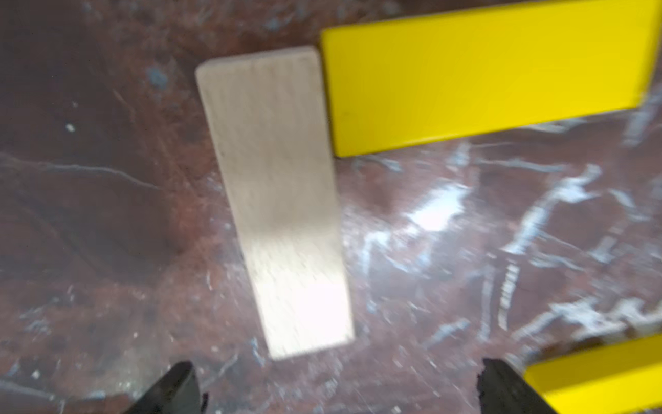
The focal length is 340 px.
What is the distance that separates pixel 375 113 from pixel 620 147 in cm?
9.9

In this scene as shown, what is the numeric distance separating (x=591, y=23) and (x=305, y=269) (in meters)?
0.10

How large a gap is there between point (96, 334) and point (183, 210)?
56 millimetres

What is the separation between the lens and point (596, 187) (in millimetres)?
126

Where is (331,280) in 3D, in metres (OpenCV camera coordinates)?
(0.000, 0.021, 0.108)

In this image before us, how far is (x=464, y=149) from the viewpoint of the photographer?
0.11 metres

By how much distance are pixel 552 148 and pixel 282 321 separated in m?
0.11

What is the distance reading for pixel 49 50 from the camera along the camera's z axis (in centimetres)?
8.4

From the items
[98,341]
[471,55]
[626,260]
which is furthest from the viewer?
[626,260]

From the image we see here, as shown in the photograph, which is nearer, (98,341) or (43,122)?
(43,122)

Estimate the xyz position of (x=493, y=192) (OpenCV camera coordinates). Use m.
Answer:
(0.058, -0.005, 0.121)

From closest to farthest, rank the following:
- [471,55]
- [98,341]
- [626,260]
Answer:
[471,55]
[98,341]
[626,260]

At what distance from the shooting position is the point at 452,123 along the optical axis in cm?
9.1

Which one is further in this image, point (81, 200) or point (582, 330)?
point (582, 330)

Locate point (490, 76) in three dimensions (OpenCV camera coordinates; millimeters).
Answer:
(42, -32, 87)

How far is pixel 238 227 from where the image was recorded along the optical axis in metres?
0.10

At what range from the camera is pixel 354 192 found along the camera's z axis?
0.370 ft

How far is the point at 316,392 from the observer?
0.15m

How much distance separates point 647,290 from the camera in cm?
15.6

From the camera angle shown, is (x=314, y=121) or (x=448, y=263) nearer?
(x=314, y=121)

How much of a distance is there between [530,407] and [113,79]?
0.402 ft

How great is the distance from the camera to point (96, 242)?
0.356ft
